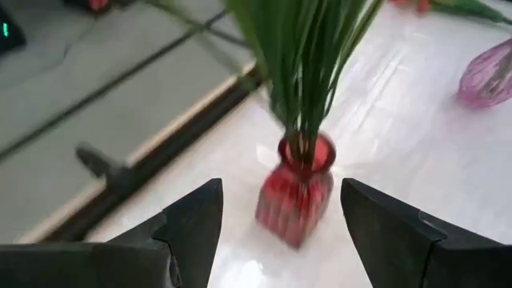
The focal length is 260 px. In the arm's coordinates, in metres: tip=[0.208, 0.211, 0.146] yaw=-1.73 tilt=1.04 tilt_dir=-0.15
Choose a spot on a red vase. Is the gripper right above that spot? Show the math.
Red vase: at (295, 190)
Spot straight below the gripper: (274, 275)
Gap right in the image ≈ 0.014 m
Gap up in the image ≈ 0.039 m
Image right, in the arm's axes = (cos(yaw), sin(yaw)) = (cos(-1.73), sin(-1.73)) = (-0.159, -0.987)
Image up, in the arm's axes = (-sin(yaw), cos(yaw)) = (0.987, -0.159)
Move = gap right · image right + gap up · image up = 0.014 · (-0.159, -0.987) + 0.039 · (0.987, -0.159) = (0.036, -0.020) m
Target = tip + move = (0.208, 0.211) + (0.036, -0.020) = (0.244, 0.191) m
Length of the move = √(0.036² + (-0.020)²) = 0.041 m
Lined up (within 0.02 m)? 0.041 ≥ 0.02, so no
